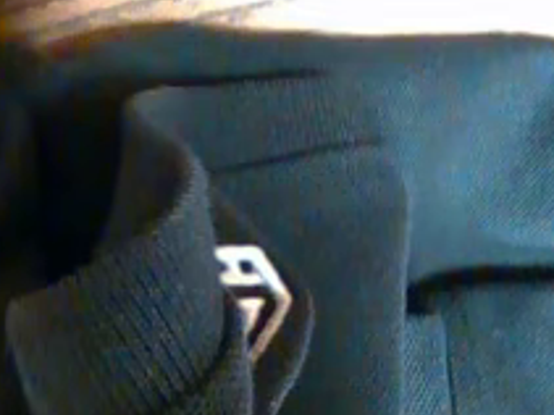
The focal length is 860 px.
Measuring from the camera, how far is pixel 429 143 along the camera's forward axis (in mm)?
169

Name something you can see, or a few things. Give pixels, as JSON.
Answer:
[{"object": "dark cloth", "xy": [150, 348]}, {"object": "small white label", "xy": [242, 284]}]

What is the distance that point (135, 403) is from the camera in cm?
8.7

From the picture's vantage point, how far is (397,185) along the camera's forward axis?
0.164 metres

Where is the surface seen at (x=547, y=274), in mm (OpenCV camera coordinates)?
(57, 14, 190)

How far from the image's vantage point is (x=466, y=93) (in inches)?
6.59

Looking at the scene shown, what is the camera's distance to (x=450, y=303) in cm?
19.0

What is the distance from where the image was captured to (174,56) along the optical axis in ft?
0.521

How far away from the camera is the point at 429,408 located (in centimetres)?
18.8

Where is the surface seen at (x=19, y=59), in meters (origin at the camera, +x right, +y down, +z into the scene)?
(-0.049, -0.028, 0.159)

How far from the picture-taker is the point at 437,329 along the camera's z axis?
0.616ft

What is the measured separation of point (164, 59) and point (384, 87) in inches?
1.65
